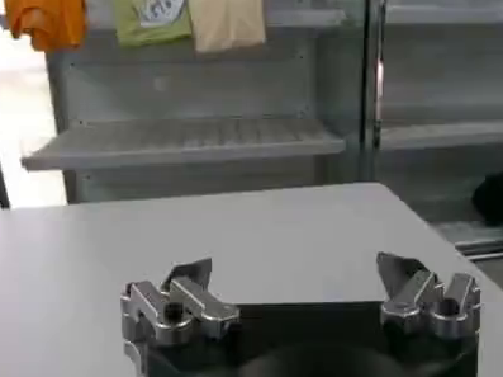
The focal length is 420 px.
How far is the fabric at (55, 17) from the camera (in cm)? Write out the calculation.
Actual size ~ 18.5 cm
Edges: (9, 22), (85, 14)
Size in pixels = sqrt((85 - 9)**2 + (22 - 14)**2) = 76 px
Distance = focal length * actual size / size in pixels = 420 * 18.5 / 76 = 102.2 cm
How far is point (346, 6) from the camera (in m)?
1.17
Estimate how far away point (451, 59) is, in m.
1.62
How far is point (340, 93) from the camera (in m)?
1.30
